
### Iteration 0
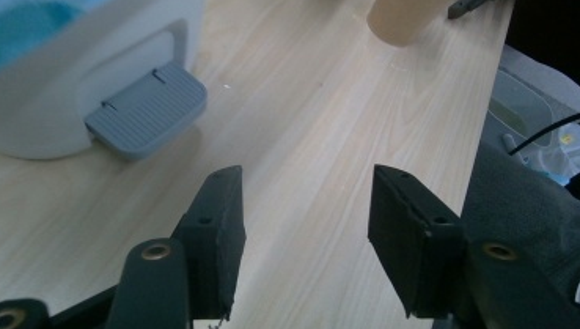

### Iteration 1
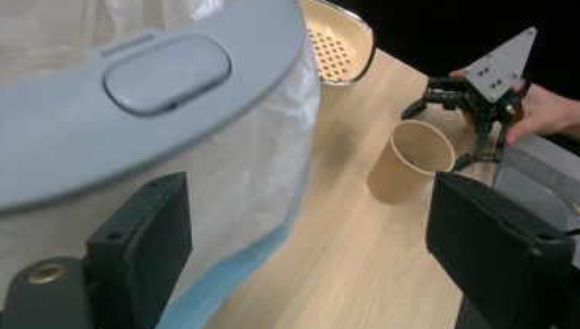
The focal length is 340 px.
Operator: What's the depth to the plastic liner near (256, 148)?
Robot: 0.137 metres.
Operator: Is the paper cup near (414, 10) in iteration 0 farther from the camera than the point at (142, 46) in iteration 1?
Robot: Yes.
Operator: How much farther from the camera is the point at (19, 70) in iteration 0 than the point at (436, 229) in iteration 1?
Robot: 0.040 metres.
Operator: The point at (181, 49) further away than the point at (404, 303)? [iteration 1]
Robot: No.
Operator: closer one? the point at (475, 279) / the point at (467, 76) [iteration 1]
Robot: The point at (475, 279).
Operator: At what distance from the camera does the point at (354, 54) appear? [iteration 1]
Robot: 0.390 metres.
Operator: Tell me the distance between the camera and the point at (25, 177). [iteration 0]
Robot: 0.187 metres.
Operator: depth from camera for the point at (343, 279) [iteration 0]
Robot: 0.220 metres.
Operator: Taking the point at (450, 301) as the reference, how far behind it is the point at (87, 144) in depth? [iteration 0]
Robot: 0.123 metres.
